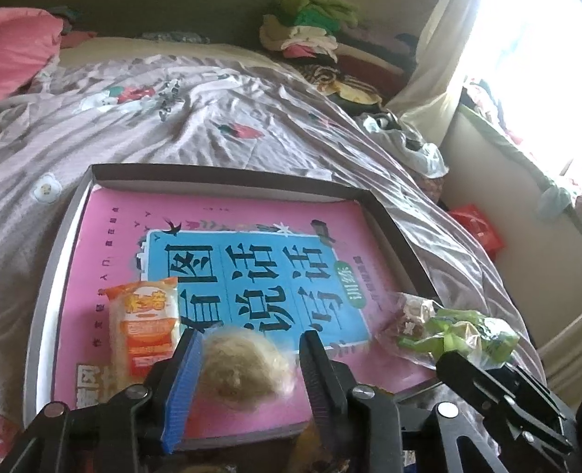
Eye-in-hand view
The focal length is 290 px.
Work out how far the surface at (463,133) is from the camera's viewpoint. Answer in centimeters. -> 145.5
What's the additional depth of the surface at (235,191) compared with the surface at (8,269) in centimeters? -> 15.0
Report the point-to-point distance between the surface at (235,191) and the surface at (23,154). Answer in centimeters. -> 25.2
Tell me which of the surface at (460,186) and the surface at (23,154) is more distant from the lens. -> surface at (460,186)
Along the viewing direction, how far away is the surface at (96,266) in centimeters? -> 17.3
